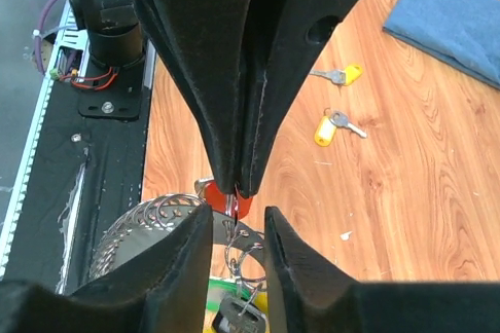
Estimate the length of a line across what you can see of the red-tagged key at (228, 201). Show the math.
True size ≈ 2.1 cm
Opposite edges: (200, 189), (248, 211)
Apparent size = sqrt((248 - 200)^2 + (211 - 189)^2) = 53 px
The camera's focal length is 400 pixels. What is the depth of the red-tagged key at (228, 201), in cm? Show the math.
Distance = focal length * true size / apparent size = 400 * 2.1 / 53 = 15.8 cm
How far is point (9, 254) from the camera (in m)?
0.384
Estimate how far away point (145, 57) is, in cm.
52.2
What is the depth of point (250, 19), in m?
0.095
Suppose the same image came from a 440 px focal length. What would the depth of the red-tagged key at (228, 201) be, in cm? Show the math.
Distance = focal length * true size / apparent size = 440 * 2.1 / 53 = 17.4 cm
